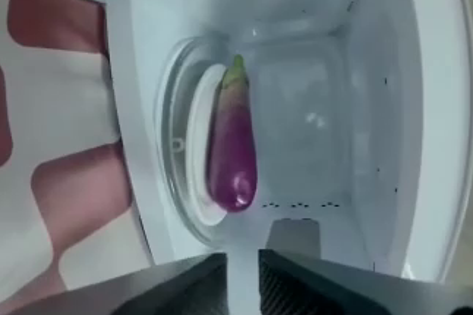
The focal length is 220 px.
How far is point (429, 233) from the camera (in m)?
0.11
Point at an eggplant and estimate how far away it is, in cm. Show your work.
Location: (232, 156)
Opposite edges: (211, 133), (252, 133)
Size in pixels = 252 - 211 = 41 px
True size: about 4.0 cm
Distance = focal length * true size / size in pixels = 220 * 4.0 / 41 = 21.5 cm
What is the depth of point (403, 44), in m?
0.11
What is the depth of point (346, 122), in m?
0.34
